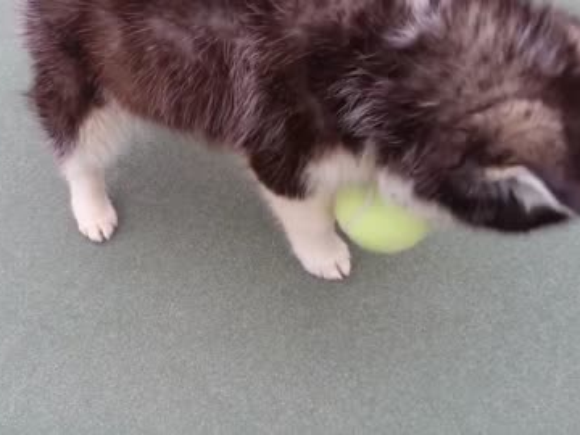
Input: Give an estimate of the overall length of the ball held by paw near column 377, row 221. I need it in centimetres.
Output: approx. 6.3cm
Input: What's the depth to the ball held by paw near column 377, row 221, in centimetres?
Output: approx. 72.0cm
